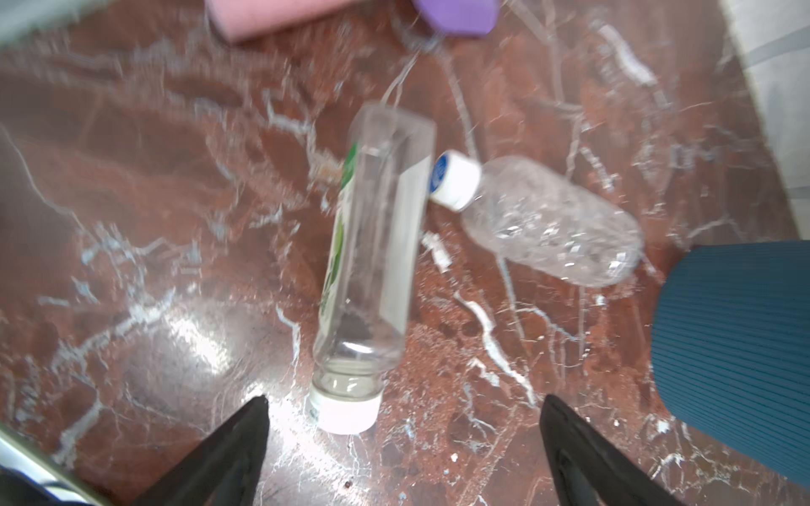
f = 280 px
### Which direction, left or right, aligns the end effector with the bottle seen at column 364, row 310?
Left

### What three-part shift, in the hand's frame, reaches the purple scoop?
3.6 centimetres right, 13.6 centimetres up, 18.5 centimetres forward

### how far till the fingertips are even with the bottle seen at column 364, row 310
4.7 centimetres

